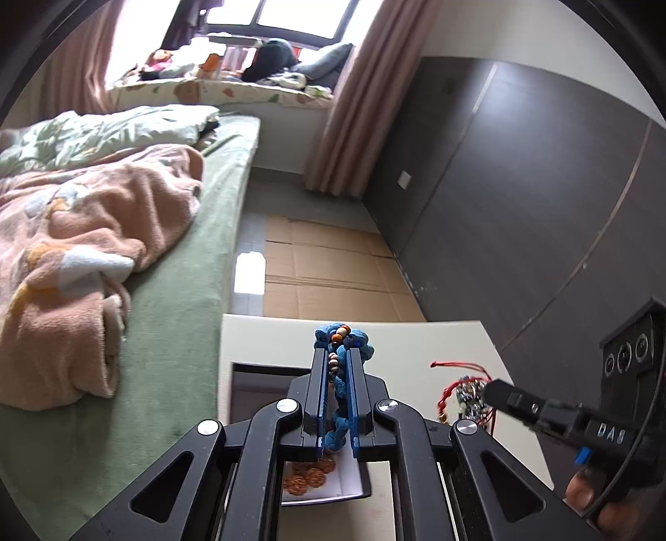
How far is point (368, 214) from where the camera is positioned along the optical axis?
1.676m

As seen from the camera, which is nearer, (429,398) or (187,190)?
(429,398)

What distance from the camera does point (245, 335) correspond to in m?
0.276

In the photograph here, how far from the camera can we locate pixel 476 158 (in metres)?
0.816

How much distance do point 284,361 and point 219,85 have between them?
160.7 centimetres

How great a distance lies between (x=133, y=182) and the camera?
27.9 cm

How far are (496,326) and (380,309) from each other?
1.567 feet

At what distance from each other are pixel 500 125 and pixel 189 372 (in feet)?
3.758

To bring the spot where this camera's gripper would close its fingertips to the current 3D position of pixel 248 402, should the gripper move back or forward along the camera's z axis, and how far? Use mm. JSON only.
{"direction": "forward", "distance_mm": 77}

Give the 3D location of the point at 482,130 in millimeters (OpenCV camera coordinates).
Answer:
(598, -642, 762)

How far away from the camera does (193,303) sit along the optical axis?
0.280m

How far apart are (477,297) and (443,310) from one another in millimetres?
190

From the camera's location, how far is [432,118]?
41.26 inches

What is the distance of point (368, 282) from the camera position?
45.41 inches

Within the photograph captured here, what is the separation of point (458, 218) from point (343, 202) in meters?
0.922

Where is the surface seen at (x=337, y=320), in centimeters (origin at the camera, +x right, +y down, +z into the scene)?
(1.1, 11.4, 93.8)

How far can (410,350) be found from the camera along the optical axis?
34.0 centimetres

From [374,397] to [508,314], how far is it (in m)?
0.815

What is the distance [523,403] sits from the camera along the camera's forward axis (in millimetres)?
117

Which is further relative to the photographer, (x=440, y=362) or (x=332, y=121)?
(x=332, y=121)

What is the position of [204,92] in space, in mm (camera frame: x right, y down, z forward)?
(-767, -1160, 1027)

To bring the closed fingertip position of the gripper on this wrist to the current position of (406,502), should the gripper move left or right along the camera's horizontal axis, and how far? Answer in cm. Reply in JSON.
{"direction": "right", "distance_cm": 1.7}

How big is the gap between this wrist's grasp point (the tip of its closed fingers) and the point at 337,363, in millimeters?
8

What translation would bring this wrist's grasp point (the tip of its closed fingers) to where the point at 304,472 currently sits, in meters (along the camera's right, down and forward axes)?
(-0.025, 0.121, 0.046)

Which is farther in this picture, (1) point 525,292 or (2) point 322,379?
(1) point 525,292

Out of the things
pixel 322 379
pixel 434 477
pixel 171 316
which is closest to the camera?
pixel 434 477

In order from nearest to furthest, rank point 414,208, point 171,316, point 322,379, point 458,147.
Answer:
point 322,379 → point 171,316 → point 458,147 → point 414,208
